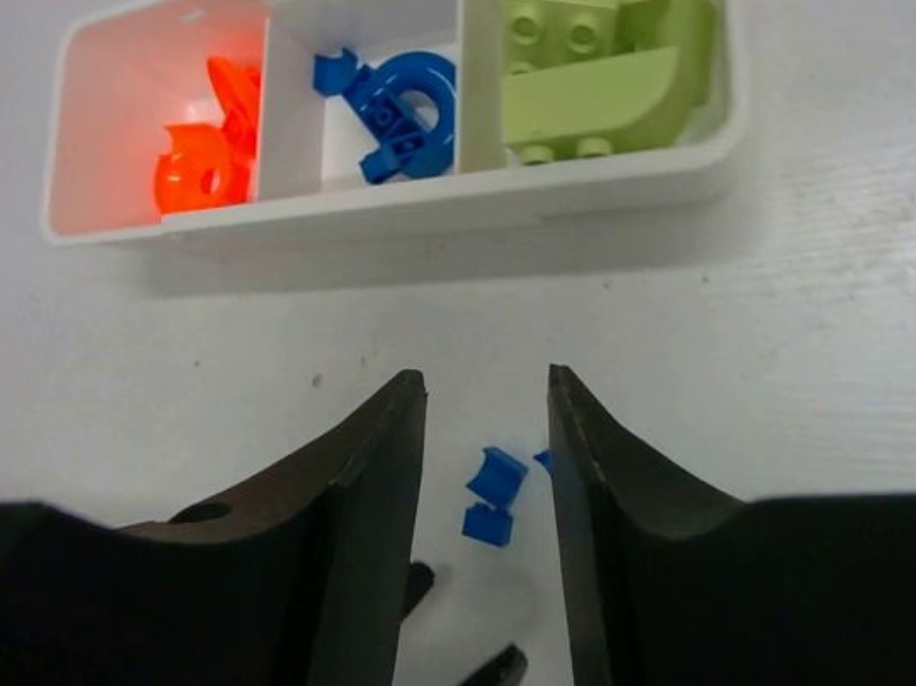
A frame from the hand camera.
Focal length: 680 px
How far left or right should I steer the arm to line up with the white platform near (x=833, y=329)? I need it in centimetres. Answer: right by 10.4
Along the gripper's forward direction, how far do the fingertips have left to the white platform near (x=833, y=329)? I need it in centimetres. Answer: 4.2
Measure how far the tiny blue brick near (x=489, y=525) is from the gripper's fingertips. I need it in centimetres. Answer: 10.5
